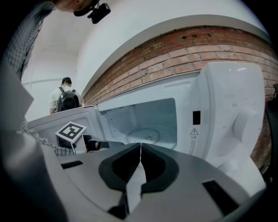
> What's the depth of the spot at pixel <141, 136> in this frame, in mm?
Maybe 339 millimeters.
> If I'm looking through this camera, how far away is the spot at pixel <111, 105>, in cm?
About 18.7 centimeters from the camera.
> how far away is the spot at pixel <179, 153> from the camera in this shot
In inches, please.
The camera is 2.5 inches from the spot at pixel <179, 153>.
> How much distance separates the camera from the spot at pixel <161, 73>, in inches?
About 15.4 inches.
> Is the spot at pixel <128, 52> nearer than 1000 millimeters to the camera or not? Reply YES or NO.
YES
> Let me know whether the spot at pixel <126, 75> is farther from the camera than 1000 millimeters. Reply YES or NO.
NO
